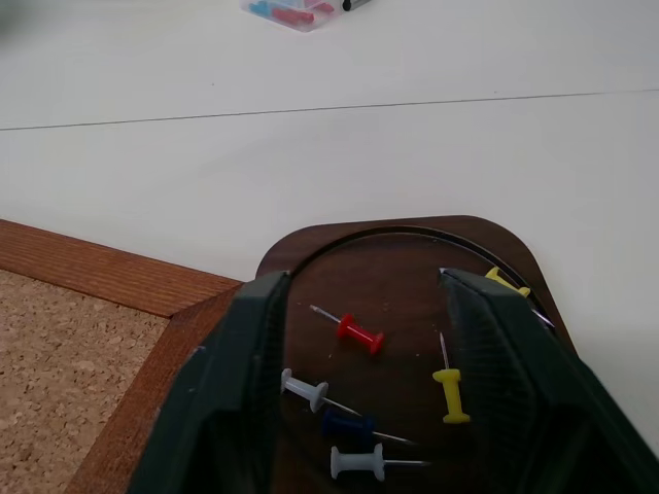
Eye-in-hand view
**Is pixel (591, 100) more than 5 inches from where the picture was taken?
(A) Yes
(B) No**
(A)

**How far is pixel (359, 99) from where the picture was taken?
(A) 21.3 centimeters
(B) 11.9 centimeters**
(A)

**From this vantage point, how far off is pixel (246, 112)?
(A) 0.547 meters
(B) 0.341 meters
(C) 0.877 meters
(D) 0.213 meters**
(D)

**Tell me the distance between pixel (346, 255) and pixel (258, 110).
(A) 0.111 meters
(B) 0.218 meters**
(A)

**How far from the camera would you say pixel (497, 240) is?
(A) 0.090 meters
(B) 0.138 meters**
(B)

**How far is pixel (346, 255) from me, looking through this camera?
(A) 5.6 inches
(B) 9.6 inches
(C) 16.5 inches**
(A)

